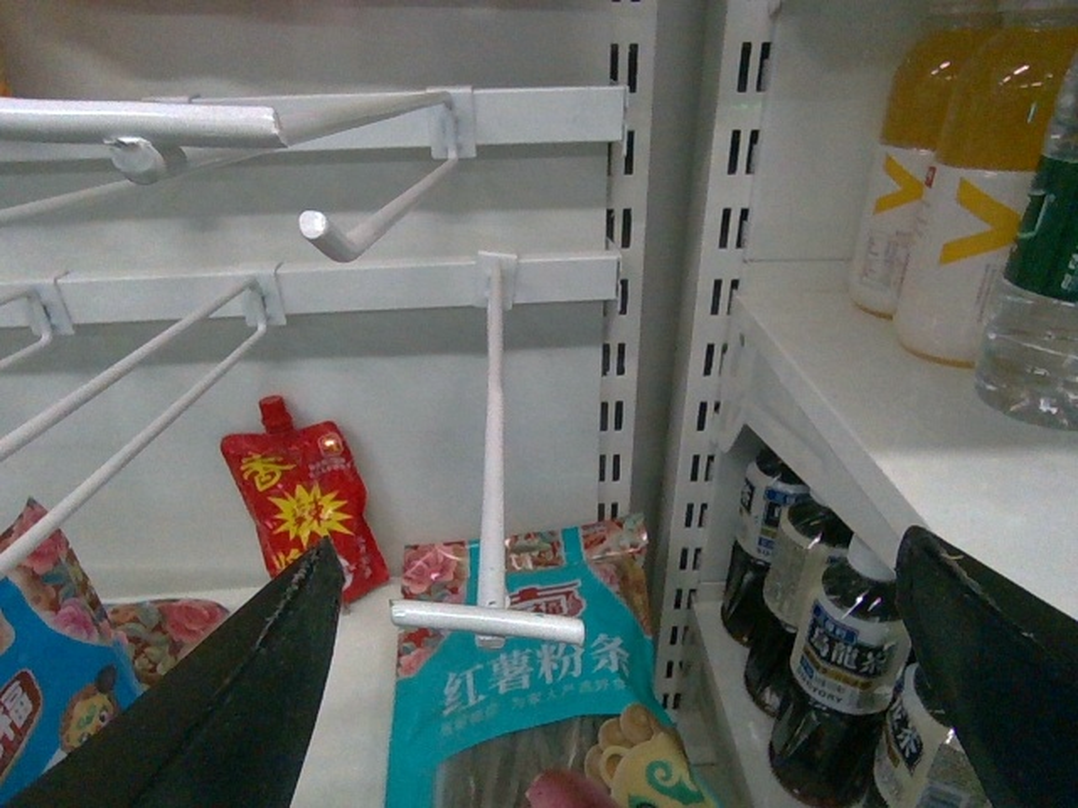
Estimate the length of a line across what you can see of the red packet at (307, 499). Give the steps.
Actual size ~ 8.4 cm
Opposite edges: (255, 520), (360, 479)
Size in pixels = sqrt((360 - 255)**2 + (520 - 479)**2) = 113 px
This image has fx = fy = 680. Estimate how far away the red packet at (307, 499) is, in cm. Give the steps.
Distance = focal length * actual size / size in pixels = 680 * 8.4 / 113 = 50.5 cm
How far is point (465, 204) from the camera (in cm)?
42.7
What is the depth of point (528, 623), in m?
0.13
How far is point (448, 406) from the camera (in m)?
0.50
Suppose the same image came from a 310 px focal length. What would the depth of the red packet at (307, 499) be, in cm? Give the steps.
Distance = focal length * actual size / size in pixels = 310 * 8.4 / 113 = 23.0 cm
